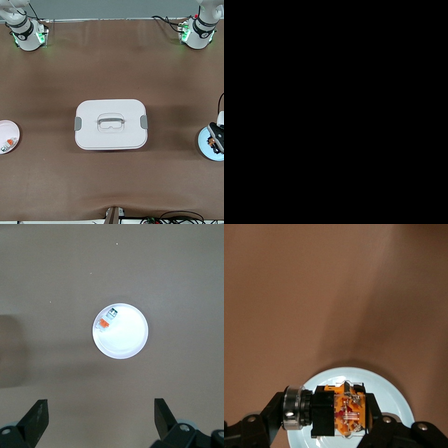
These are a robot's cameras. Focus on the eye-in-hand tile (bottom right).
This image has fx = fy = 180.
Length of the straight line joining the plate located at <393, 389> and the orange switch located at <337, 413>? Give it in cm. Roughly is fine.
15 cm
For this image, determine the depth of the orange switch located at <337, 413>. Give it in cm. Roughly is fine.
13 cm
distance from camera to point <376, 439>? Give it in cm. Roughly is fine.
9 cm
56 cm: is the plate located at <393, 389> farther than that from the camera? True or false?
false
I'd like the distance from the camera to point <333, 429>. Give it in cm. Roughly is fine.
13 cm
